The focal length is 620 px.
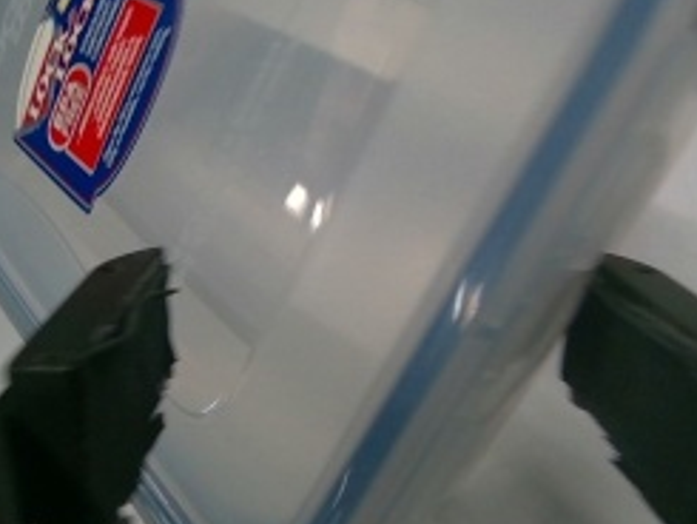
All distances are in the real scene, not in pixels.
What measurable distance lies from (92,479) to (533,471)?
0.355ft

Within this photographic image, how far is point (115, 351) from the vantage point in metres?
0.07

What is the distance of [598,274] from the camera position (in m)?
0.09

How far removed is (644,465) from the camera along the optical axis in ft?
0.26

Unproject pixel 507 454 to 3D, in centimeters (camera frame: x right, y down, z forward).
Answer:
(3.7, 4.5, 14.9)

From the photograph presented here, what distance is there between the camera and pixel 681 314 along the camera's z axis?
79 mm

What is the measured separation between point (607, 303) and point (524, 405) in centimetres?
7.3

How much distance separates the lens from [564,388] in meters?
0.15

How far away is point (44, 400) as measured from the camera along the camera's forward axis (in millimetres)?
64

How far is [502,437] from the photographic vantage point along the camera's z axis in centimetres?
15.1

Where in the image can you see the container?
(354, 172)

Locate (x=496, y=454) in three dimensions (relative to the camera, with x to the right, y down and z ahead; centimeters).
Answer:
(3.5, 4.6, 15.0)

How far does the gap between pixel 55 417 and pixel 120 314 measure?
0.050 feet

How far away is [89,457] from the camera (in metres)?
0.07
